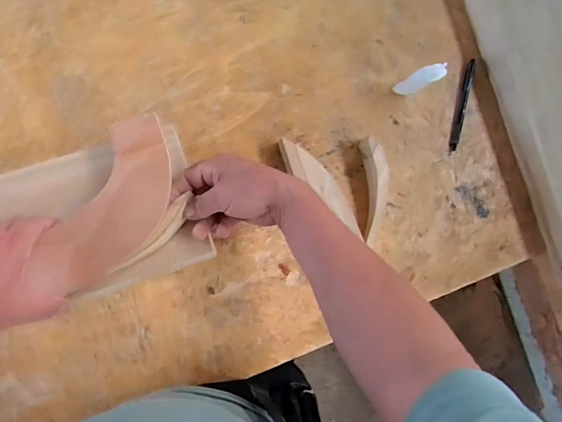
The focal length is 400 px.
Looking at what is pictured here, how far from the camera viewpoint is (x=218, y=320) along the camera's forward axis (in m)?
0.547

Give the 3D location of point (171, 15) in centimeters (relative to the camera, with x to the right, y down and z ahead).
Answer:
(-14.9, -26.8, 55.1)

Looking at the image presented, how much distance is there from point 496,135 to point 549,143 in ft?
0.238

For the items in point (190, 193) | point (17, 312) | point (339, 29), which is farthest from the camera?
point (339, 29)

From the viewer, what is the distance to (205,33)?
55.6 centimetres

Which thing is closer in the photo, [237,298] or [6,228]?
[6,228]

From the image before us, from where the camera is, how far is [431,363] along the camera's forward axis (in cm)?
31.3

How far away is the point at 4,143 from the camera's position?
1.701 ft

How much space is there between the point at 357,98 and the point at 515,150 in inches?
10.55

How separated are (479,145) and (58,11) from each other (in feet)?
2.049

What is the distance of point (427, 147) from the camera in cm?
60.0

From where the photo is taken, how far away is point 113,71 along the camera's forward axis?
54.1 cm

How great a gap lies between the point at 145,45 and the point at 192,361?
43.2cm

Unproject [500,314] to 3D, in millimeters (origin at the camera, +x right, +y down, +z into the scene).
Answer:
(891, 418, 1630)

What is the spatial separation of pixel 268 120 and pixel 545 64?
42.3 centimetres

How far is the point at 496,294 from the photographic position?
1.631 meters

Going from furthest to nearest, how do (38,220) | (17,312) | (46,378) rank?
(46,378), (38,220), (17,312)

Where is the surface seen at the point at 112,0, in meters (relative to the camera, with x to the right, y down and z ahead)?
(-0.228, -0.285, 0.544)

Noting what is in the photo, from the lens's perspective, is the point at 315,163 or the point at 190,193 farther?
the point at 315,163

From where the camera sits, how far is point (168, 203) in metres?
0.453

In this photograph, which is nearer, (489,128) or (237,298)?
(237,298)

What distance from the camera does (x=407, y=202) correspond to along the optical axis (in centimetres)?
59.3
